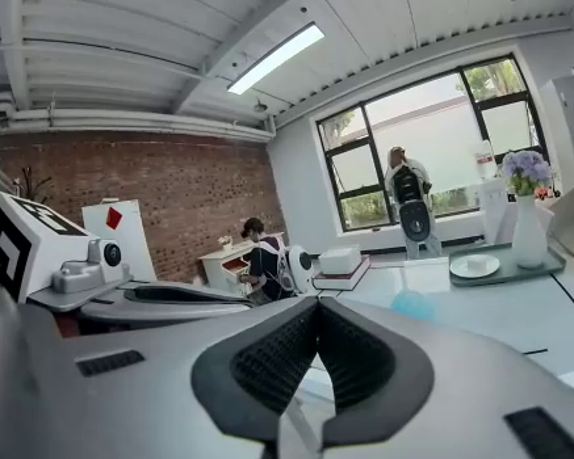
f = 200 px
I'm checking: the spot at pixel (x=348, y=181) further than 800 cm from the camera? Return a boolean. False
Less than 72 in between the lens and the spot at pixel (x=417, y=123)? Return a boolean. False
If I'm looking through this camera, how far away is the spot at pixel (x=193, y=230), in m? Around 2.781 m.
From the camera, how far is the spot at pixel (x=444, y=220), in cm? About 230.9 cm.
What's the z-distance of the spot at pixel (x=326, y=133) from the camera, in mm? Somewhere near 3322 mm.
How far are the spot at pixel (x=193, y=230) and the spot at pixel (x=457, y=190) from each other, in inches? 154.4 in or so.
